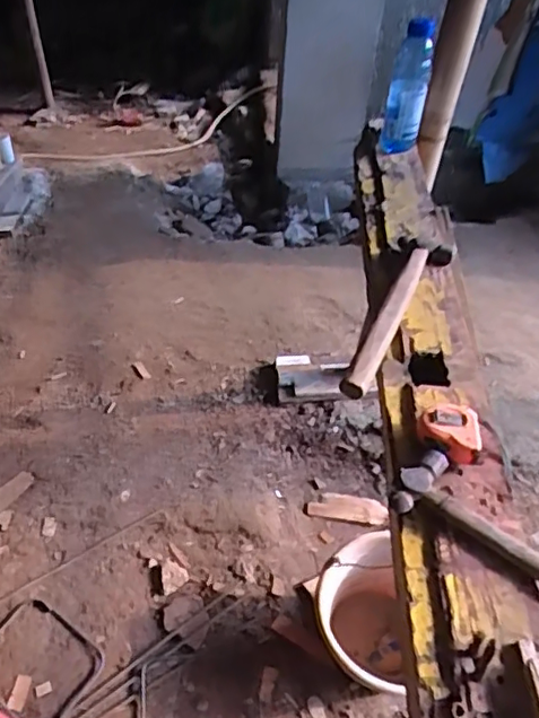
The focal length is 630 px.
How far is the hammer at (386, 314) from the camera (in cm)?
82.4
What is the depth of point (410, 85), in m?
1.05
